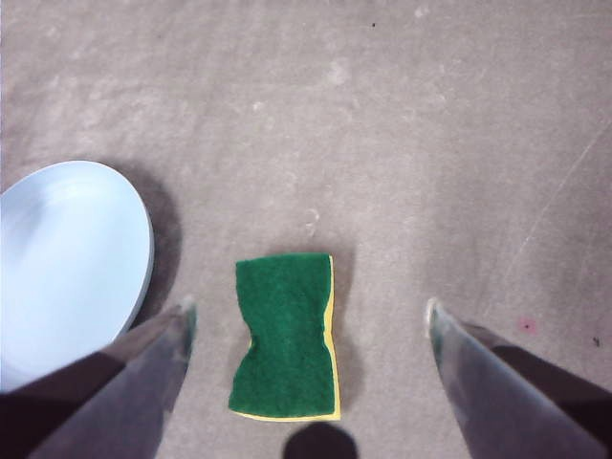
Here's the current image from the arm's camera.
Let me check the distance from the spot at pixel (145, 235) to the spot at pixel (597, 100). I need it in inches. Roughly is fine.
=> 14in
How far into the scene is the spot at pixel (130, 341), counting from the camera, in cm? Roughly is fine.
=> Close to 10cm.
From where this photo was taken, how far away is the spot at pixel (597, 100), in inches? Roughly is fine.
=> Maybe 12in.
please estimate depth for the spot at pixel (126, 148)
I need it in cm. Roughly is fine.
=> Depth: 41cm.
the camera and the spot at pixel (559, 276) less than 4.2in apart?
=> no
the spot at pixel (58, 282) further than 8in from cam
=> yes
